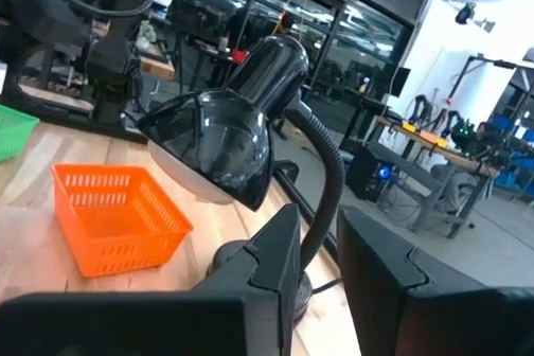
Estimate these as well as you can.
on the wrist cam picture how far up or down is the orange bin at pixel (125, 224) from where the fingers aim down by 163 millimetres
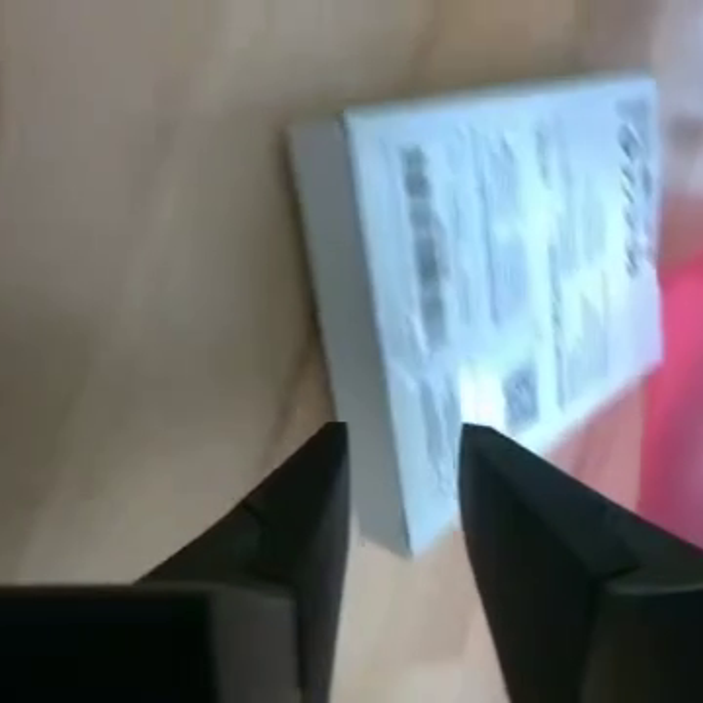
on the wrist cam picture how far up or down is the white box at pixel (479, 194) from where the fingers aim up by 41 millimetres
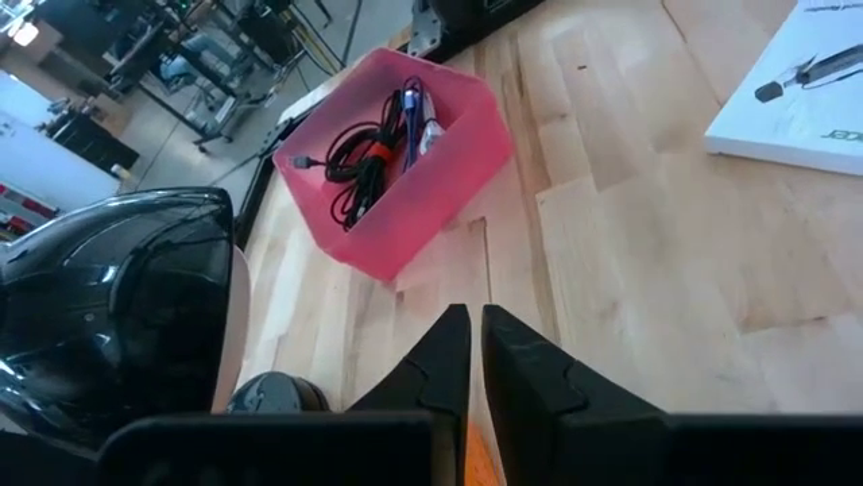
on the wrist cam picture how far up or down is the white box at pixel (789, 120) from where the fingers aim up by 40 millimetres
